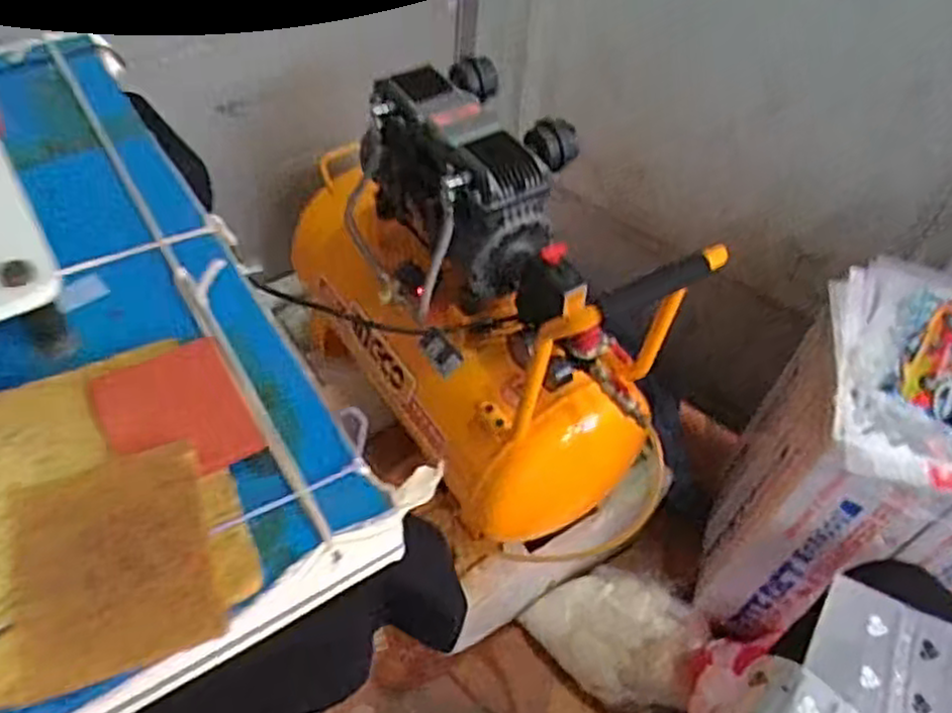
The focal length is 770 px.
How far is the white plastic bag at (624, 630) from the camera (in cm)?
132.8
